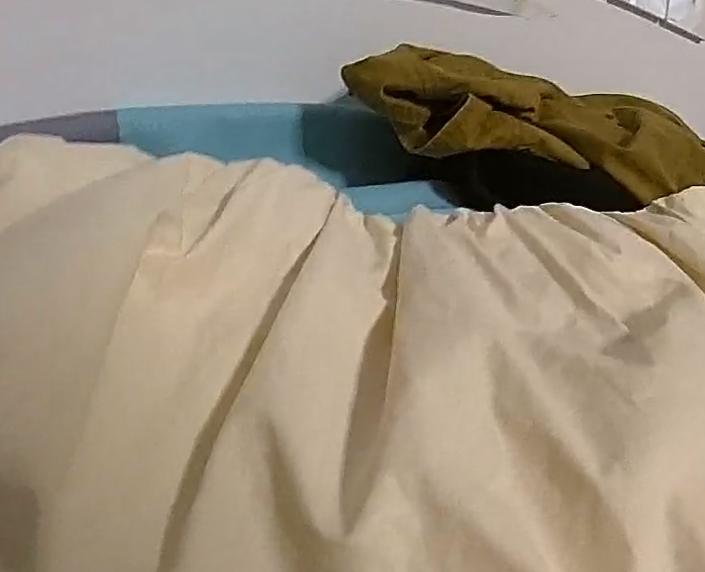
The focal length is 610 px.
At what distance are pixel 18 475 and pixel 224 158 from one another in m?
0.313

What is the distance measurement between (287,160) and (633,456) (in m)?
0.315

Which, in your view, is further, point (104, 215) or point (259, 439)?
point (104, 215)

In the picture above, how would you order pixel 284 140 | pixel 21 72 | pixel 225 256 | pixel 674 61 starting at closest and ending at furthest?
pixel 225 256
pixel 21 72
pixel 284 140
pixel 674 61

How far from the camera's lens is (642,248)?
0.272m

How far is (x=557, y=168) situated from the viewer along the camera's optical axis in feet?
1.211

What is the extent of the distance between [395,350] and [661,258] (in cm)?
17.4

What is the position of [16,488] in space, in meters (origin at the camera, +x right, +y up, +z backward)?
(-0.067, -0.038, -0.103)

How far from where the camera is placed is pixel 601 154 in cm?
37.2

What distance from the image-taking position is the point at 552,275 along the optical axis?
0.232 meters

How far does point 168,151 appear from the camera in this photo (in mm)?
377

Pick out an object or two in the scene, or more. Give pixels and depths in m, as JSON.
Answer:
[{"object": "olive-brown garment", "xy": [552, 123], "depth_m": 0.382}, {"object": "large cream-yellow garment", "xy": [274, 449], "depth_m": 0.133}]

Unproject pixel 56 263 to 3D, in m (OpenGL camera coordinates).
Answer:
(-0.076, 0.009, -0.146)

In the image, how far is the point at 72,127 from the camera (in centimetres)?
35.0

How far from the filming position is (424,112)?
375 mm

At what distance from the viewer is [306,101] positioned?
0.422m

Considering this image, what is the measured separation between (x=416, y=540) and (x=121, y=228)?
0.383ft
